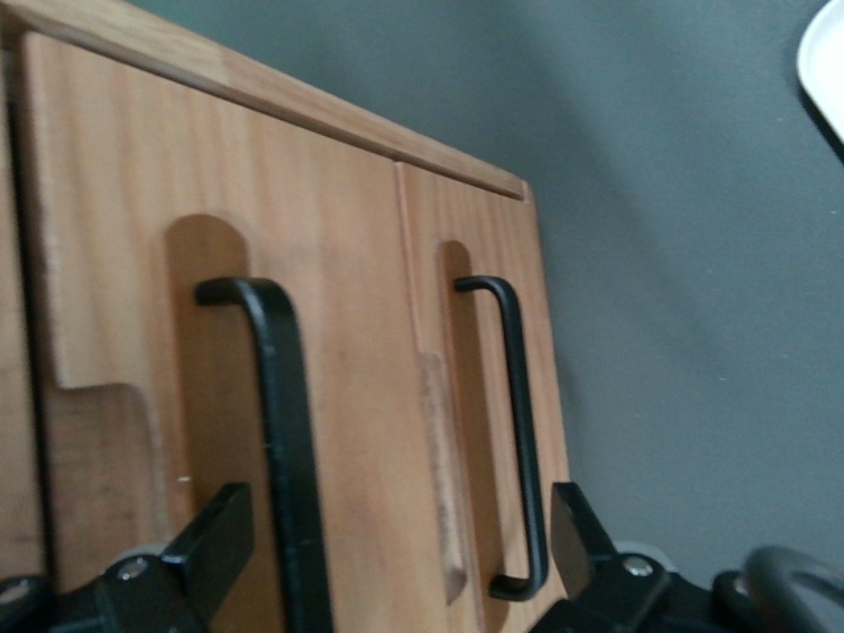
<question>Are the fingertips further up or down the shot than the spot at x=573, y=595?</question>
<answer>up</answer>
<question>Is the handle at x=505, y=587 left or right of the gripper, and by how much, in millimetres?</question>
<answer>48 mm to the right</answer>
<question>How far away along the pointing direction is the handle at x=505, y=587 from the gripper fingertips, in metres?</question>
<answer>0.083 m</answer>
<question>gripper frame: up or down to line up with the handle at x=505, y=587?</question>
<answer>down</answer>
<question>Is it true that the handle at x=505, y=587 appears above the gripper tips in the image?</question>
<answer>no</answer>
